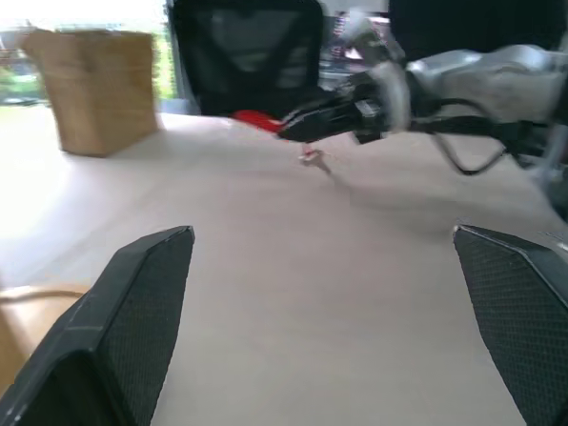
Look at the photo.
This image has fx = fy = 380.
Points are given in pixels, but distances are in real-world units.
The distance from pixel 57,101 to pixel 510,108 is 51.2 centimetres.
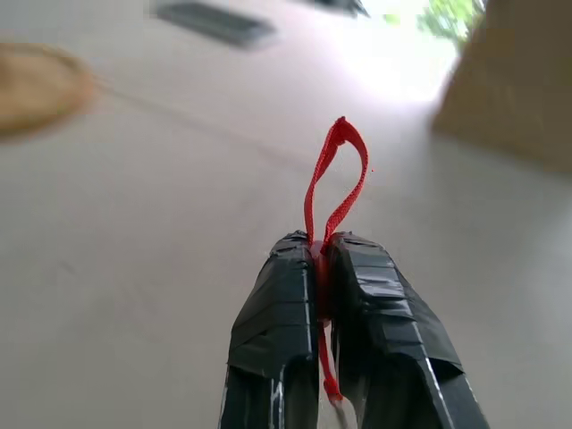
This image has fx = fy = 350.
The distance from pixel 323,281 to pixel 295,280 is 1.7 centimetres.
